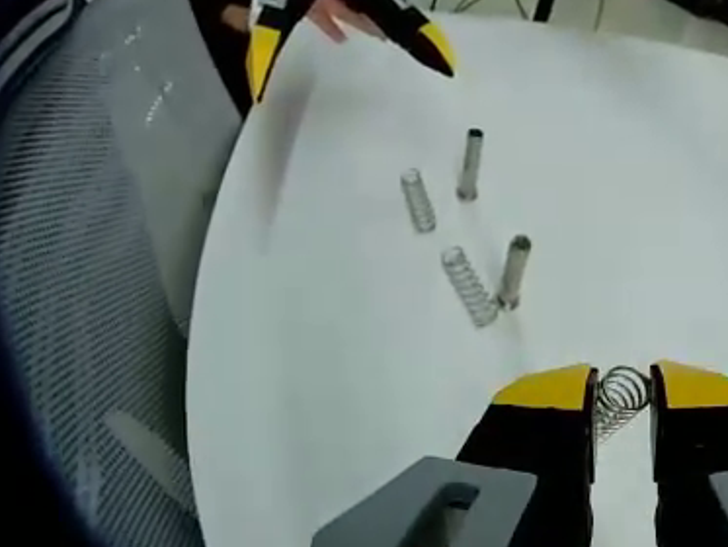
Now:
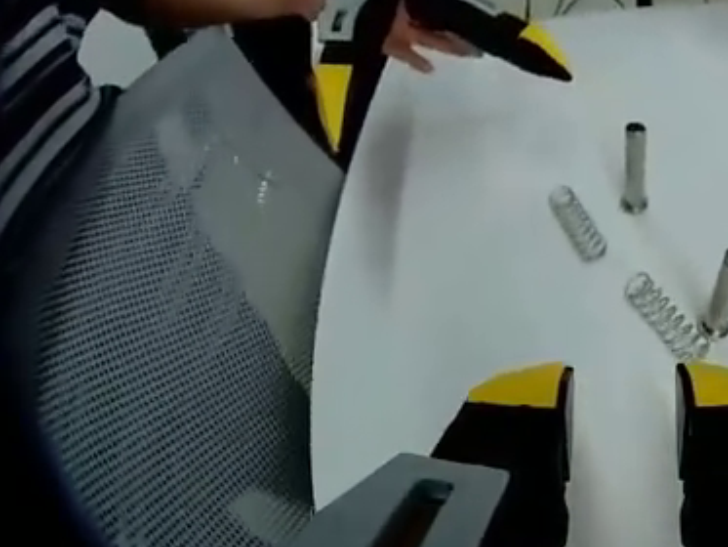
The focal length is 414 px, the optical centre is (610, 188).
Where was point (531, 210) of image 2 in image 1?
[387, 183]
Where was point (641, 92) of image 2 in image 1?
[509, 100]
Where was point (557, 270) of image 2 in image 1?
[397, 234]
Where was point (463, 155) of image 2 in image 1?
[344, 125]
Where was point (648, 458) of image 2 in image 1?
[441, 387]
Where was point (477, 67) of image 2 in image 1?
[379, 48]
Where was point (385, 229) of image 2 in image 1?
[271, 176]
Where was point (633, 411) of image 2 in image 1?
[434, 350]
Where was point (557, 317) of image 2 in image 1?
[390, 270]
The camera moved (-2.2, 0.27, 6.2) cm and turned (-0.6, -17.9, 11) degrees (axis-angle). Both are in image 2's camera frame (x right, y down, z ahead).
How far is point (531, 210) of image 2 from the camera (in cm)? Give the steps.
In image 1: (387, 183)
Lens distortion: too large to triangulate
Estimated depth: about 25.7 cm
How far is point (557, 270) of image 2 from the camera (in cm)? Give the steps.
In image 1: (397, 234)
Lens distortion: too large to triangulate
Estimated depth: about 22.0 cm
